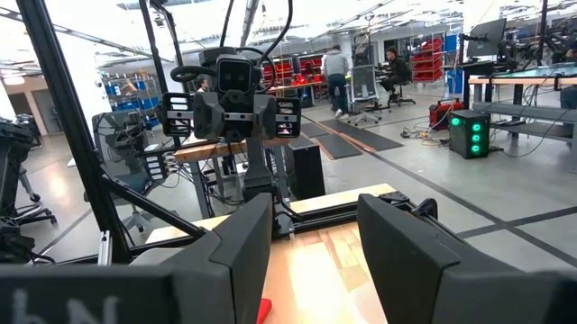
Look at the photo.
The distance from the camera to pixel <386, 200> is 76.9 centimetres.
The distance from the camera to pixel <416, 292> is 6.6 centimetres.
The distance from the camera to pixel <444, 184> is 256.0 centimetres.
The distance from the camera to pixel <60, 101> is 56.6 centimetres.
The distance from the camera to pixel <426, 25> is 525.2 centimetres.
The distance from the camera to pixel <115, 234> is 65.8 centimetres.
